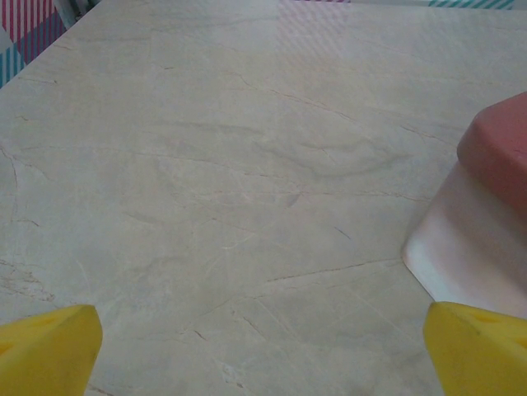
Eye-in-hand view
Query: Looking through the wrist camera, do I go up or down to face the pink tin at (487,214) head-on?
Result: Up
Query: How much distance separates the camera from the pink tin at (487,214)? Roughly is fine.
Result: 106 mm
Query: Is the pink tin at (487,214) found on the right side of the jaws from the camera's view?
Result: Yes
